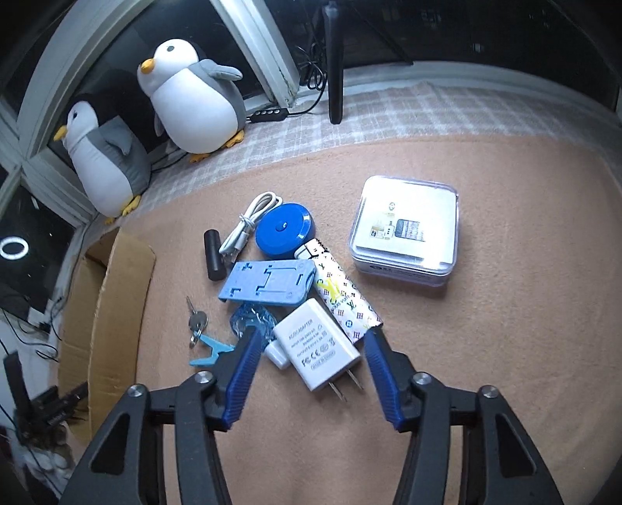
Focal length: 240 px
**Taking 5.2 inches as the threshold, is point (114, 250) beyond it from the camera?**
yes

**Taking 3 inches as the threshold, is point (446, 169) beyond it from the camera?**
yes

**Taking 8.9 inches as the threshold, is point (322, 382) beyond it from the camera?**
no

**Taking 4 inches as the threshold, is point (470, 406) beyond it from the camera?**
no

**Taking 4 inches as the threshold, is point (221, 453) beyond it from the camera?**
yes

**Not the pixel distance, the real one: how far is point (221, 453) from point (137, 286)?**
approximately 200 millimetres

